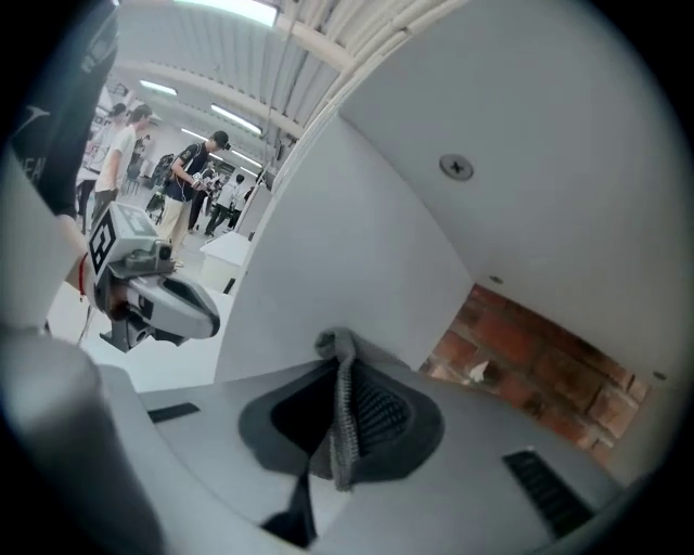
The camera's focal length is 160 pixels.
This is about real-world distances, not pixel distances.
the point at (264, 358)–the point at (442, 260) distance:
15 centimeters.
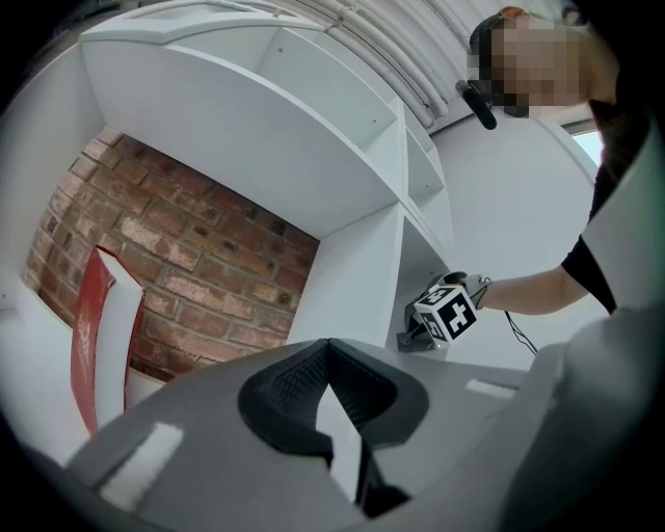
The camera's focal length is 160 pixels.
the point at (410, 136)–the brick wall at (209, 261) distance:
63 centimeters.
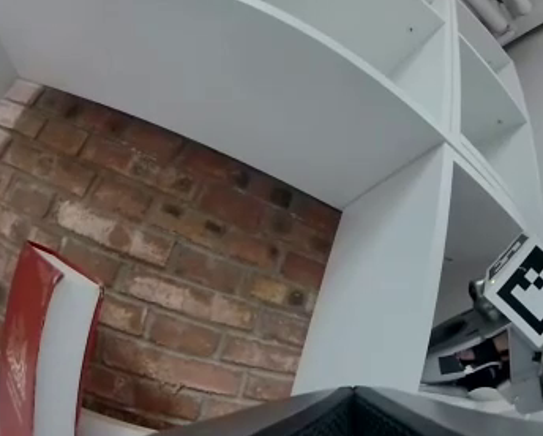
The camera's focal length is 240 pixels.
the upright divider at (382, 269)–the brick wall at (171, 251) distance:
34 centimeters.
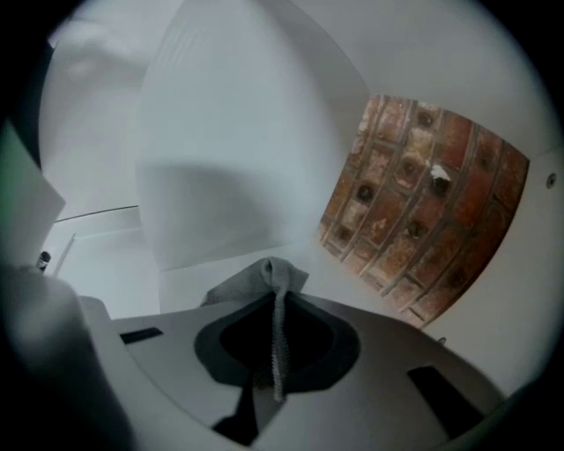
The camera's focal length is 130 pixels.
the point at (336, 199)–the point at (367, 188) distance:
7 centimeters.
